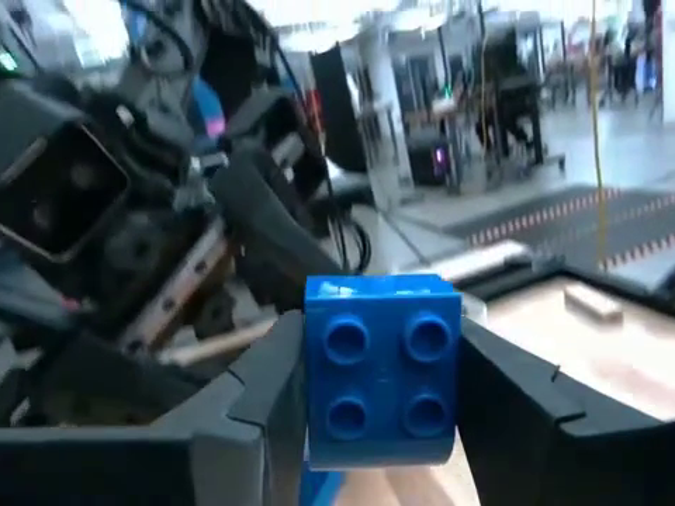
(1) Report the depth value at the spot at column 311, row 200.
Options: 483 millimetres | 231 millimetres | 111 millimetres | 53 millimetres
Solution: 231 millimetres
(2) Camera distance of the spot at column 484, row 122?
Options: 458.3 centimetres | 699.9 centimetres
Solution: 458.3 centimetres
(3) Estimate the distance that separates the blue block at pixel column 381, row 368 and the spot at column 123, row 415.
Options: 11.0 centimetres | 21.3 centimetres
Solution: 11.0 centimetres
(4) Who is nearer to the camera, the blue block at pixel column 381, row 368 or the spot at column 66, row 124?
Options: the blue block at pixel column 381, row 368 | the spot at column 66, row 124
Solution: the blue block at pixel column 381, row 368
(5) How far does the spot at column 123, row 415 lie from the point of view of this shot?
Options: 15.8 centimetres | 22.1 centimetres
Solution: 15.8 centimetres
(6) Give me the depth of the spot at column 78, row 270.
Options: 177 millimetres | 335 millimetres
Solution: 177 millimetres
